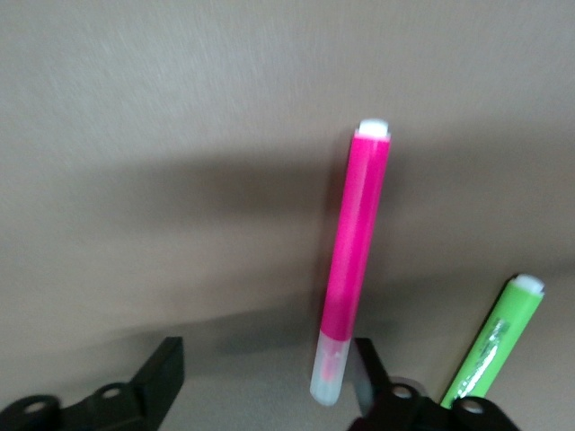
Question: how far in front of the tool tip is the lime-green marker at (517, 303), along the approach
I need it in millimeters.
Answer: Moving straight along its axis, the tool tip reaches the level of the lime-green marker at (517, 303) after 6 mm.

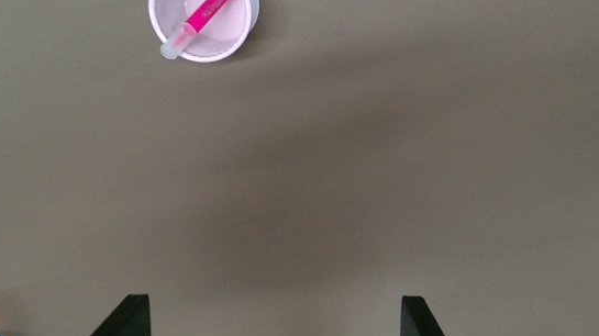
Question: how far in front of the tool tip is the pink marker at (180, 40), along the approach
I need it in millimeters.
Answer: Moving straight along its axis, the tool tip reaches the level of the pink marker at (180, 40) after 224 mm.

